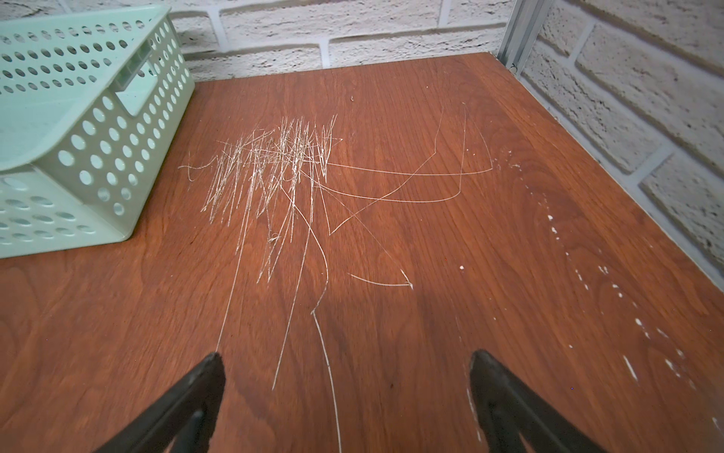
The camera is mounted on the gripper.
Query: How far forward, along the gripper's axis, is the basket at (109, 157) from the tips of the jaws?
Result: about 12.8 centimeters
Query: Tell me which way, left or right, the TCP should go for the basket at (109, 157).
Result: left
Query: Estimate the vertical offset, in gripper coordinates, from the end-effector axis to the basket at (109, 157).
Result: 4.4 centimeters up
